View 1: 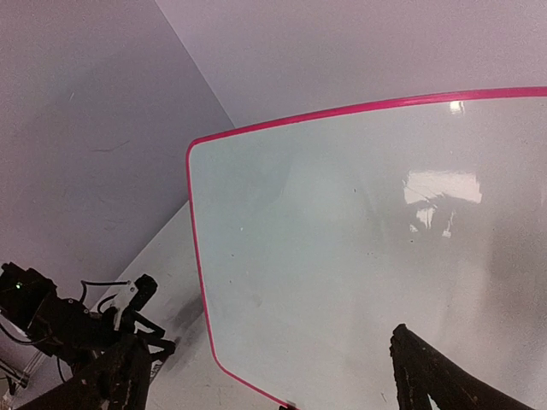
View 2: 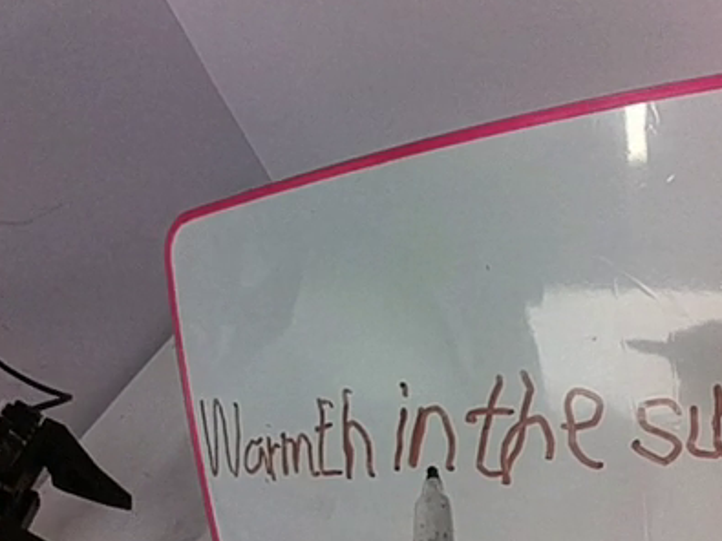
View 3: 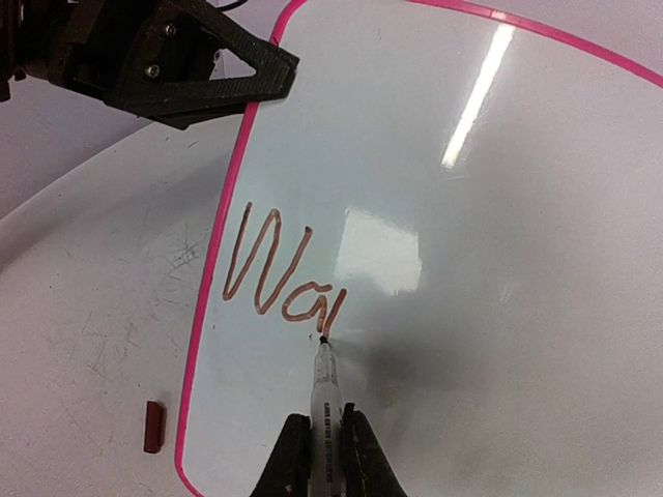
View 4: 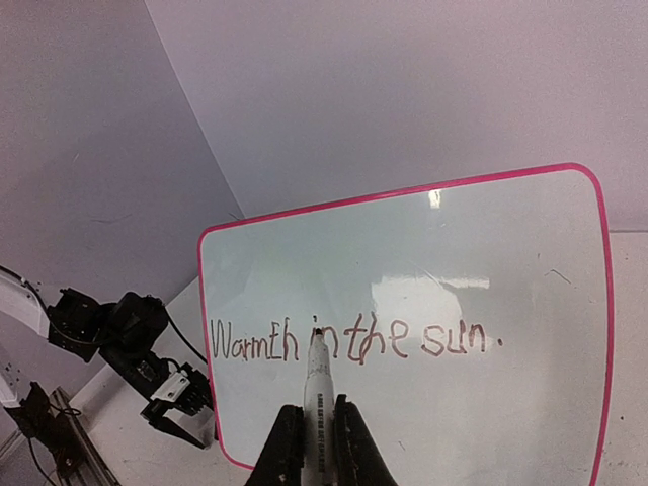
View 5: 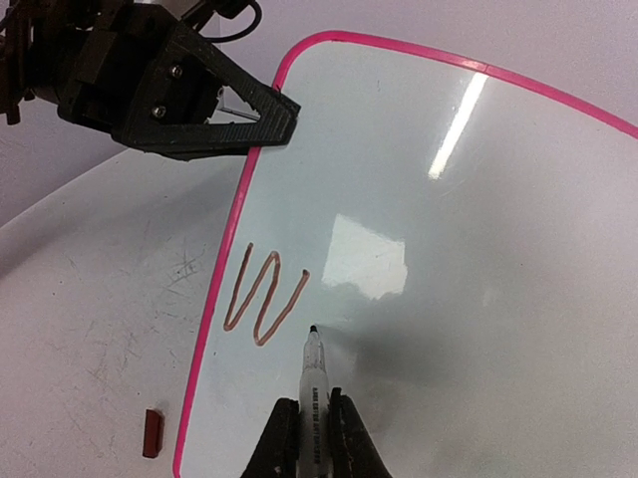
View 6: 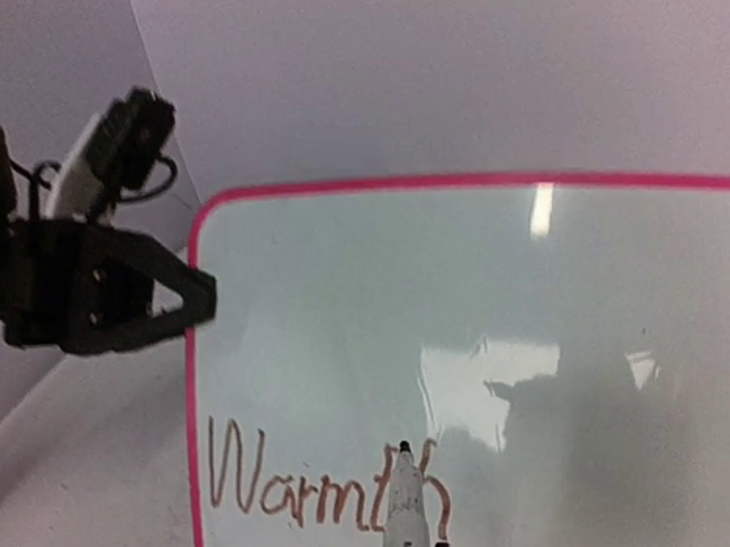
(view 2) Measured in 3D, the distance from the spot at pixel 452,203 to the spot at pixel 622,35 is 0.42 meters.
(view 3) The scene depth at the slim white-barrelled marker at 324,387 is 0.11 meters.
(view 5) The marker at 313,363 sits 0.11 meters from the camera.
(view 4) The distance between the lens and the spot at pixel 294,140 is 0.83 meters.
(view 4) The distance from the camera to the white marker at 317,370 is 0.11 meters.
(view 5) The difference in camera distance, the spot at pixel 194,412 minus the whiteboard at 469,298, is 0.04 meters.
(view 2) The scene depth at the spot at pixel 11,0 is 0.76 meters.
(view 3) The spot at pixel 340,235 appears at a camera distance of 0.14 meters.
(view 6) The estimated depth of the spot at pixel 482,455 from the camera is 0.20 meters.
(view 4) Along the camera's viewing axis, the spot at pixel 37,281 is 0.64 meters out.
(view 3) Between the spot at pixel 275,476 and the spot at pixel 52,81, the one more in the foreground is the spot at pixel 275,476.
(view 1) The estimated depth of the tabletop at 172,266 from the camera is 0.65 meters.
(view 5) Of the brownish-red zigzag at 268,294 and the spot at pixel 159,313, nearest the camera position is the brownish-red zigzag at 268,294.
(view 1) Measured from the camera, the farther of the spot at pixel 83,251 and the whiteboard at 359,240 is the spot at pixel 83,251.
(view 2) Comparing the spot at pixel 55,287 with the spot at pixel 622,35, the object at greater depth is the spot at pixel 55,287.
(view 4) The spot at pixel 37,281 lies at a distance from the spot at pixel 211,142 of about 0.64 meters.
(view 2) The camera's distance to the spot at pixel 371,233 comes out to 0.29 meters.
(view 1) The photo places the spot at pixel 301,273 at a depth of 0.24 meters.
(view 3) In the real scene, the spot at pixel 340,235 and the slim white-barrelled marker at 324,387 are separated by 0.06 meters, point to point.
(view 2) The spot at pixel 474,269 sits 0.26 meters from the camera.
